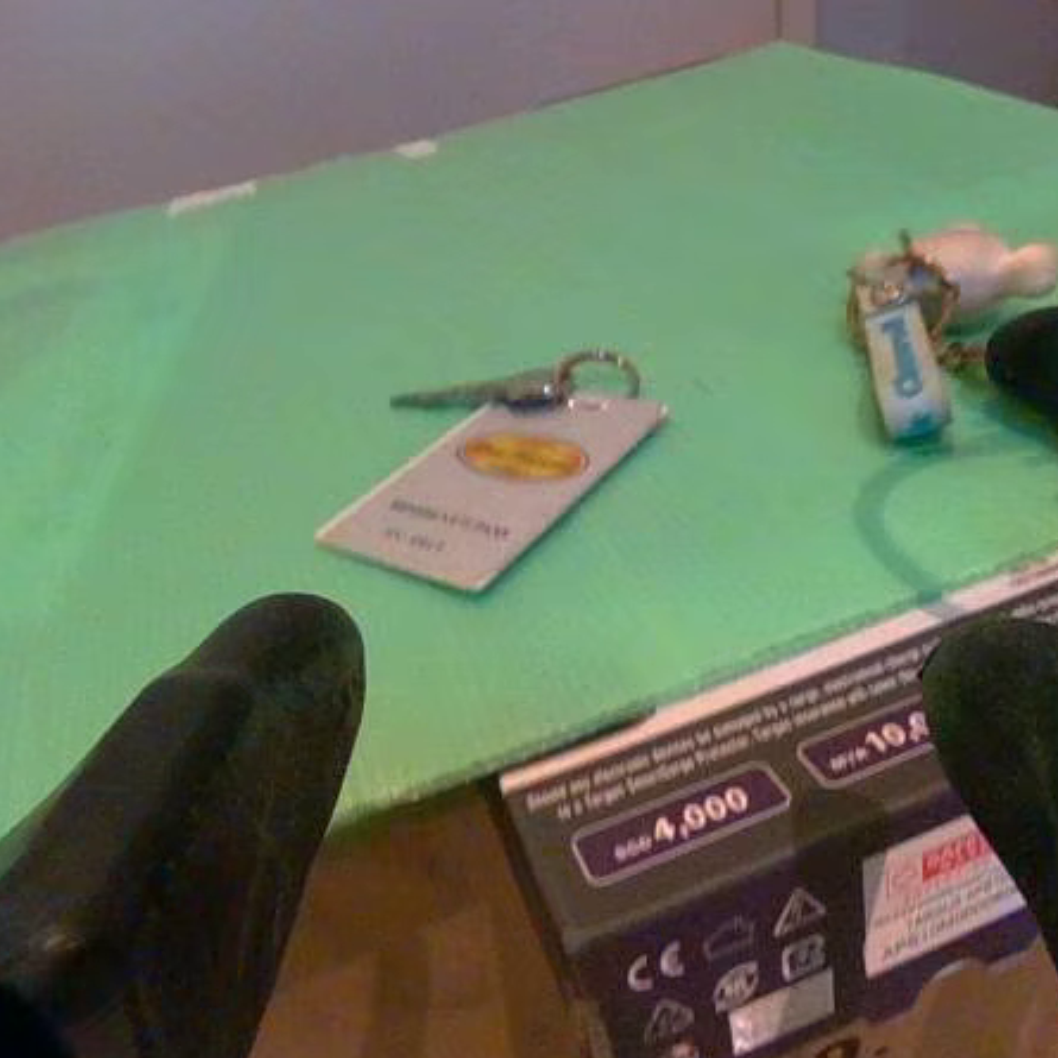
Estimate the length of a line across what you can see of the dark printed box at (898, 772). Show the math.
Physical size ≈ 6.4 cm
Edges: (844, 638), (974, 962)
Size in pixels = √((974 - 844)² + (962 - 638)²) = 349 px
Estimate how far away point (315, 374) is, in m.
0.307
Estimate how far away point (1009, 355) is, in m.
0.230
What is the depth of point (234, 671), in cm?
7.8
